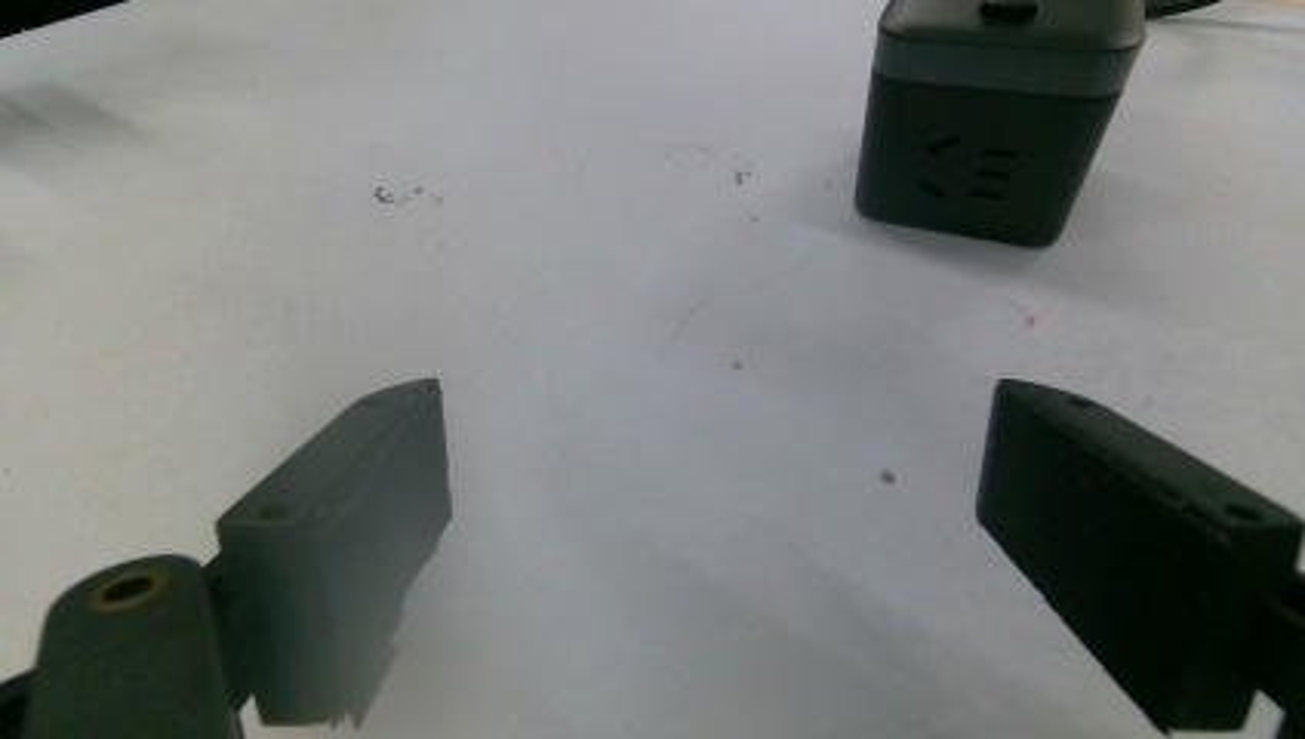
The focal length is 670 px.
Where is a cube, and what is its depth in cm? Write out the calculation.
Position in the image: (995, 130)
Edge pixels: (870, 94), (1105, 127)
Apparent size = √((1105 - 870)² + (127 - 94)²) = 237 px
Real size ≈ 5.6 cm
Depth = focal length × real size / apparent size = 670 × 5.6 / 237 = 15.8 cm
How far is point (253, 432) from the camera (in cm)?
17.4
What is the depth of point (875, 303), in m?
0.181
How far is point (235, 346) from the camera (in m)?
0.198
